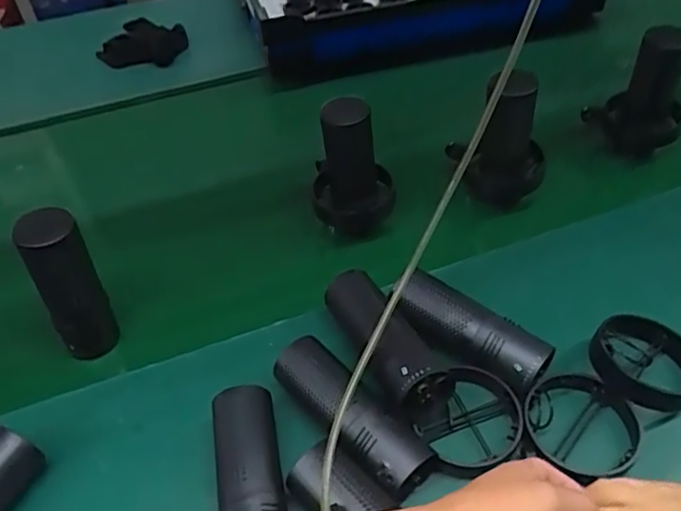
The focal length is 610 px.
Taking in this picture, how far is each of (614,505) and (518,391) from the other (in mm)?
173

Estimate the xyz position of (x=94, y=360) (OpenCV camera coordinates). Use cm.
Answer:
(-25.8, 11.1, 64.3)

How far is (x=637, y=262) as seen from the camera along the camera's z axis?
0.68 m

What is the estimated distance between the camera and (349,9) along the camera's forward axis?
1134mm

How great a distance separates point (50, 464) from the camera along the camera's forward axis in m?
0.57

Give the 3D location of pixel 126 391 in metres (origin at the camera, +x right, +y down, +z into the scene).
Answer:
(-0.214, 0.136, 0.613)

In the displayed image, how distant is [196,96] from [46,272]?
55.2 centimetres

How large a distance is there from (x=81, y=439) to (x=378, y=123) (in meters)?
0.70

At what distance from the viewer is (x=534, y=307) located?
0.68m

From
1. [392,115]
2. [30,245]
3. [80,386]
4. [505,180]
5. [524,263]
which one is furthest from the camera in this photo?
[392,115]

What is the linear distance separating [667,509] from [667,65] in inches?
22.24

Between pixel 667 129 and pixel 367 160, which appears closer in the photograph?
pixel 367 160

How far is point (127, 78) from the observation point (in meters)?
1.10

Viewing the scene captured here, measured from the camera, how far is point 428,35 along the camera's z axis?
1153 millimetres

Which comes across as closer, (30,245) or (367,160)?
(30,245)

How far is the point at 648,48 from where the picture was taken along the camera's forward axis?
76.9cm

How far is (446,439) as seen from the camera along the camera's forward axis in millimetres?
560

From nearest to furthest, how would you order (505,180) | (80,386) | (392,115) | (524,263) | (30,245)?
(30,245)
(80,386)
(524,263)
(505,180)
(392,115)

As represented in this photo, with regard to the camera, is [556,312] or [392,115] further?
[392,115]

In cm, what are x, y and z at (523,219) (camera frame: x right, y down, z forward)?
(23.2, -4.6, 77.9)

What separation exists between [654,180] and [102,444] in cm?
81.1

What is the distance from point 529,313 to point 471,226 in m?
0.16

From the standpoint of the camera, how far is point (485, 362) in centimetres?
57.8
